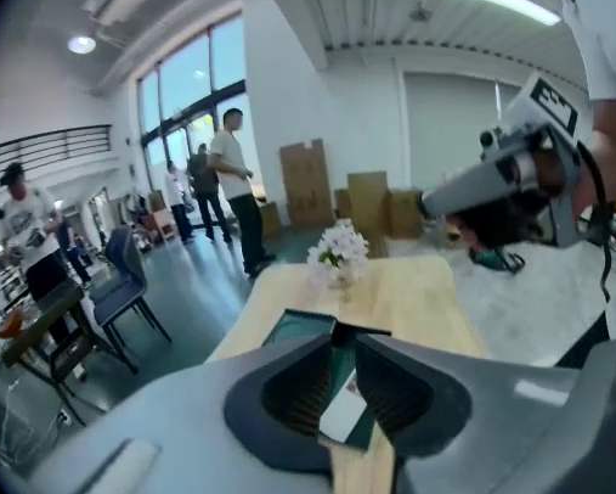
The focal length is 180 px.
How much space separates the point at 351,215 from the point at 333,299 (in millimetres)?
2351

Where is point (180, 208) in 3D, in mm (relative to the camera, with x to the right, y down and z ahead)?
(-2552, -736, 3384)

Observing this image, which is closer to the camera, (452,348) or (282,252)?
(452,348)

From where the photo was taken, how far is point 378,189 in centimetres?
250.8

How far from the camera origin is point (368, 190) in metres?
2.556

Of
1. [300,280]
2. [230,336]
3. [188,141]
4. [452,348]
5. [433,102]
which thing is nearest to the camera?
[452,348]

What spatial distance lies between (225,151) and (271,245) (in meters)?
1.376

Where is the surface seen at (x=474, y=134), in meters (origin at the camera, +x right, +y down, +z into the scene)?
(2.491, -1.787, 1.856)

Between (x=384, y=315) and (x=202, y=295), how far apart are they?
1812 mm

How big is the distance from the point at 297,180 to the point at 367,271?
7.498 ft

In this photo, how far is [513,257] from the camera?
51.89 inches

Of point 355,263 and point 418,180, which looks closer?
point 355,263

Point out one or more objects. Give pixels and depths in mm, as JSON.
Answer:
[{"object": "table", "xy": [418, 302], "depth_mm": 468}, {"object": "box", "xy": [295, 325], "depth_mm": 421}, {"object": "remote", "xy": [345, 411], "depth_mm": 250}]

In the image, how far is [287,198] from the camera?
2.792 metres

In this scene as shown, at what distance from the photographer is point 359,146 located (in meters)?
2.400

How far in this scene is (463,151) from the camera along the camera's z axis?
202.3cm

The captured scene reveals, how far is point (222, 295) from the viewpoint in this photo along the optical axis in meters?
1.685

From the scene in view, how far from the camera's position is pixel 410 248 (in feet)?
6.709
